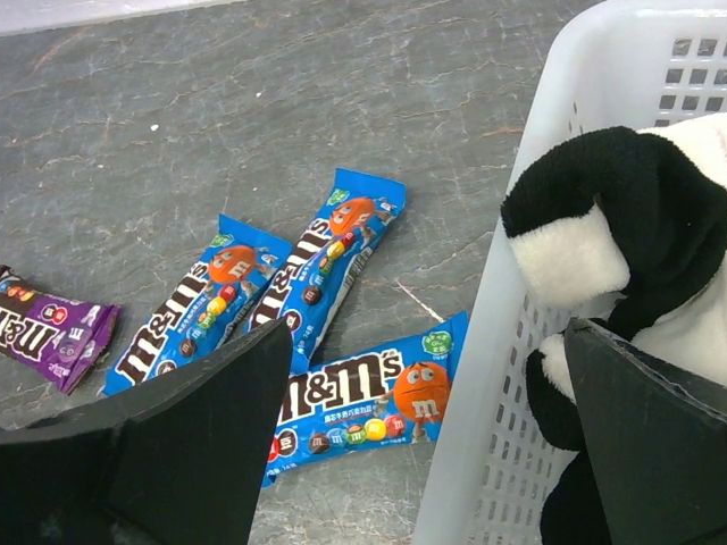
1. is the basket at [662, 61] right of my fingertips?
yes
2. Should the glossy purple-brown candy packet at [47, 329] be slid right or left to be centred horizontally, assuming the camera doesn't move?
right
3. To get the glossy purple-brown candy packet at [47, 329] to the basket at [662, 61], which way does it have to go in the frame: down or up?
up
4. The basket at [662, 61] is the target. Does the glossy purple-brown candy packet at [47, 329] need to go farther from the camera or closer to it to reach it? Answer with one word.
closer
